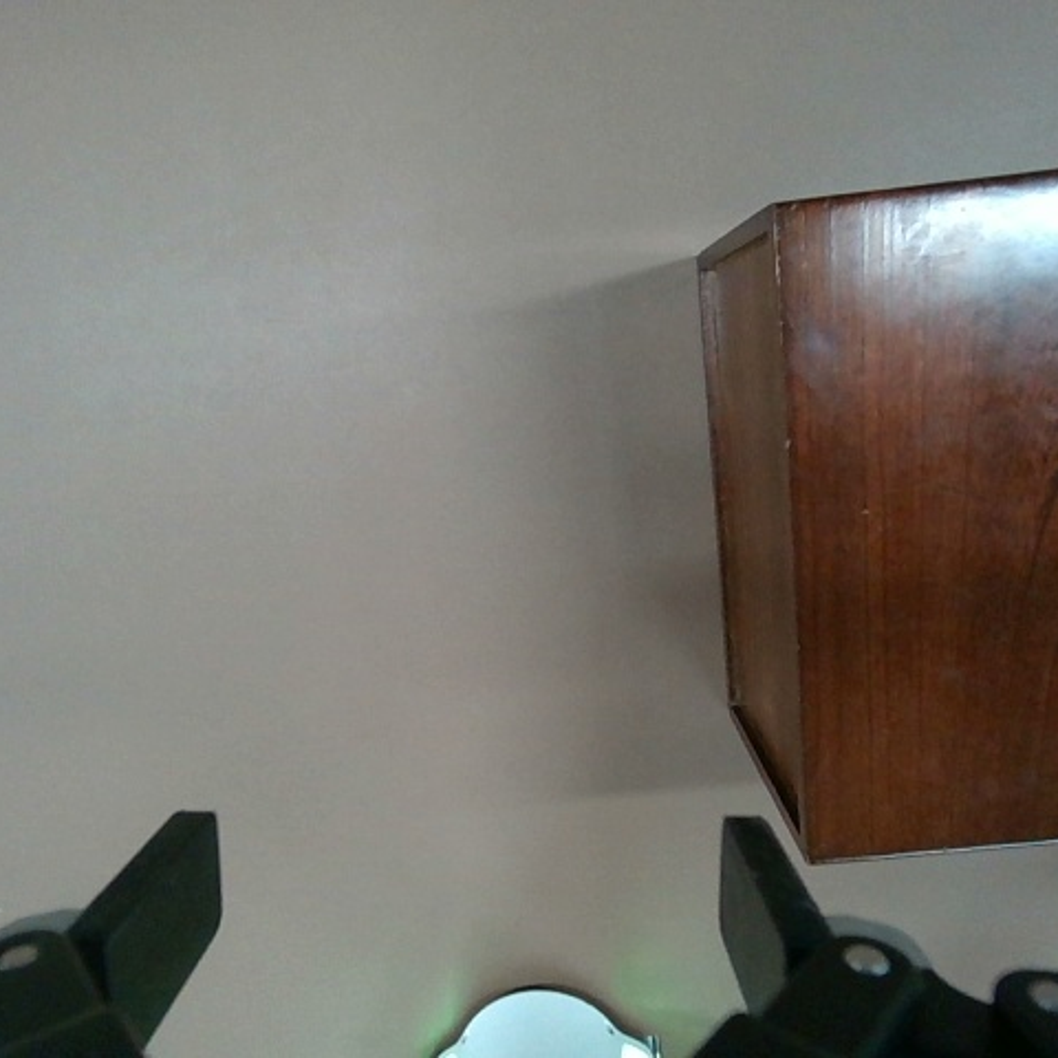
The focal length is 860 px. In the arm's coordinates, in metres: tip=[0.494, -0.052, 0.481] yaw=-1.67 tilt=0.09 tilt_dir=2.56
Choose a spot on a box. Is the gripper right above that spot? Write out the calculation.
Box: pixel (981, 497)
Spot straight below the gripper: (535, 514)
Gap right in the image ≈ 0.227 m
Gap up in the image ≈ 0.035 m
Image right, in the arm's axes = (cos(yaw), sin(yaw)) = (cos(-1.67), sin(-1.67)) = (-0.099, -0.995)
Image up, in the arm's axes = (-sin(yaw), cos(yaw)) = (0.995, -0.099)
Move = gap right · image right + gap up · image up = 0.227 · (-0.099, -0.995) + 0.035 · (0.995, -0.099) = (0.012, -0.229) m
Target = tip + move = (0.494, -0.052) + (0.012, -0.229) = (0.506, -0.281) m
Length of the move = √(0.012² + (-0.229)²) = 0.229 m
Lined up (within 0.02 m)? 0.229 ≥ 0.02, so no
